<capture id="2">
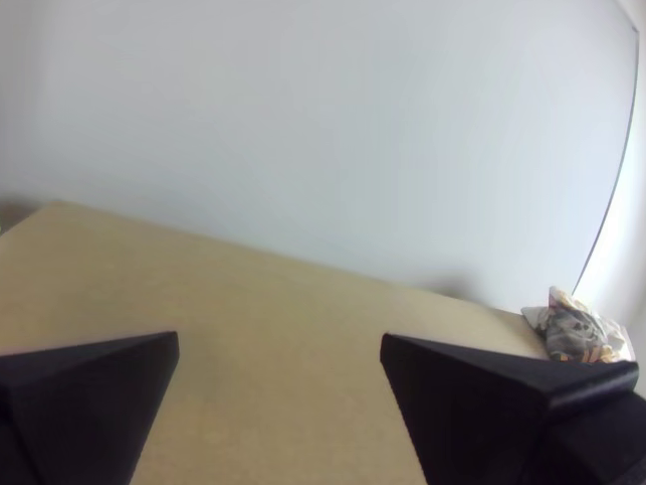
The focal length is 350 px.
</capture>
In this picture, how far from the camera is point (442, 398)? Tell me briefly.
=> Maybe 74 mm.
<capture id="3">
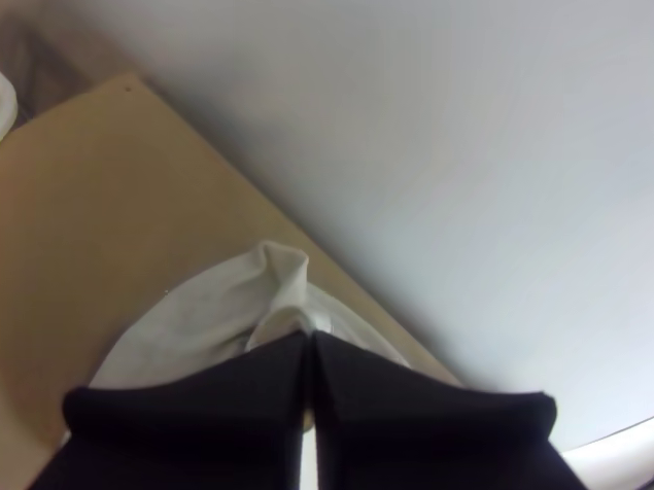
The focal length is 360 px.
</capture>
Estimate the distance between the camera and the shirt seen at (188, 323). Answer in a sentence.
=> Its depth is about 267 mm.
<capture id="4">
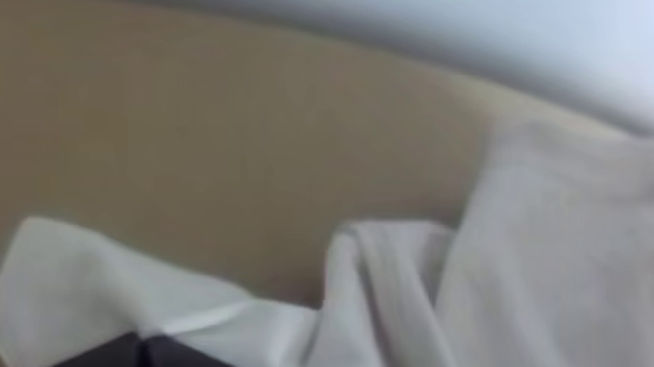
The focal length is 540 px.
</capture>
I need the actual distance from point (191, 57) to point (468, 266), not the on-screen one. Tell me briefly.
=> 175 mm or so.
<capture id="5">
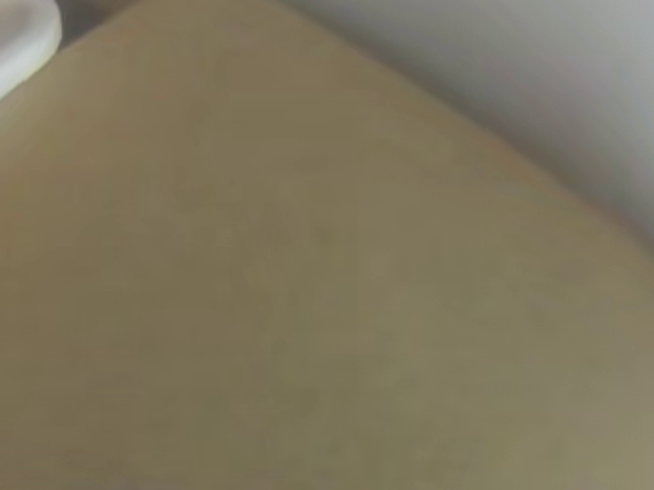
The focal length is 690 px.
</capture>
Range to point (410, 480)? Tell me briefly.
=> 286 mm or so.
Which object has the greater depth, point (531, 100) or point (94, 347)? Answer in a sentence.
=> Point (531, 100) sits farther back.
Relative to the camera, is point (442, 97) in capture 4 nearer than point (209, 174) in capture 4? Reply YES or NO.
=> NO
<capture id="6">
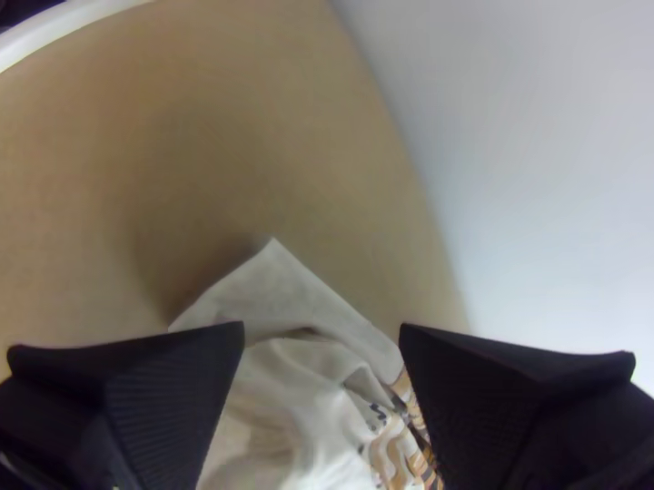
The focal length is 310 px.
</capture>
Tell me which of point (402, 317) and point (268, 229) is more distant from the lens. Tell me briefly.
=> Point (402, 317), by depth.
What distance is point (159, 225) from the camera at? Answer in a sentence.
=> I'd say 157 mm.
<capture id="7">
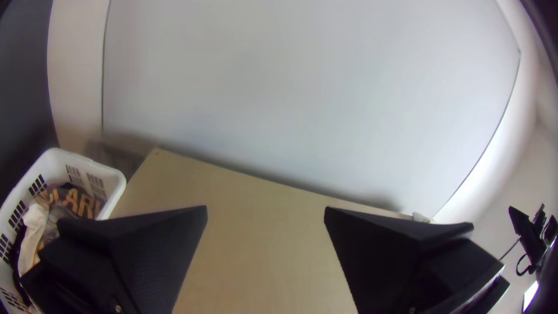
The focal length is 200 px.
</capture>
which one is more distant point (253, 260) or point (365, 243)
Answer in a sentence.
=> Point (253, 260), it's more distant.
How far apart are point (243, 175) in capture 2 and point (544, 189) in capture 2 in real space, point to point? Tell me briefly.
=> Close to 805 mm.
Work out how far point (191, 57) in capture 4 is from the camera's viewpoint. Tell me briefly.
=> 274 mm.
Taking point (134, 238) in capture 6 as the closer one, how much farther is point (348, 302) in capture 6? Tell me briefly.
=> 120 mm.
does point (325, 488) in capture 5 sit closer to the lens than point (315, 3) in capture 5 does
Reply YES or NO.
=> YES
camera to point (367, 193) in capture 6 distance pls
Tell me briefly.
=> Roughly 294 mm from the viewpoint.
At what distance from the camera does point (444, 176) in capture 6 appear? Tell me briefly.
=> Somewhere near 489 mm.
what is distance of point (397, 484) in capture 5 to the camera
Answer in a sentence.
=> The camera is 282 mm from point (397, 484) in capture 5.
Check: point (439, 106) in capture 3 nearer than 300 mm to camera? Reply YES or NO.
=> NO
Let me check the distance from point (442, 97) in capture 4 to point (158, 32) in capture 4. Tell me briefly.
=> Best guess: 170 mm.
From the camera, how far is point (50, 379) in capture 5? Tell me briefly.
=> About 250 mm.
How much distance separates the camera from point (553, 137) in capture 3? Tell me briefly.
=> Roughly 382 mm from the viewpoint.
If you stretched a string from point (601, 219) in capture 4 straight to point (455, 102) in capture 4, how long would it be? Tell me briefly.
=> Somewhere around 114 mm.
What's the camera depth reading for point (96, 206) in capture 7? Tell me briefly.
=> Close to 455 mm.
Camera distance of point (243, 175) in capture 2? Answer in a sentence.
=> Point (243, 175) in capture 2 sits about 642 mm away.
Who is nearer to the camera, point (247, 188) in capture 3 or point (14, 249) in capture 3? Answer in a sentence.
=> The closer one is point (14, 249) in capture 3.
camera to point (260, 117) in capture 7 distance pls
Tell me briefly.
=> Close to 626 mm.
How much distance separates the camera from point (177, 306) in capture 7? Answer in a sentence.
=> It's roughly 264 mm from the lens.
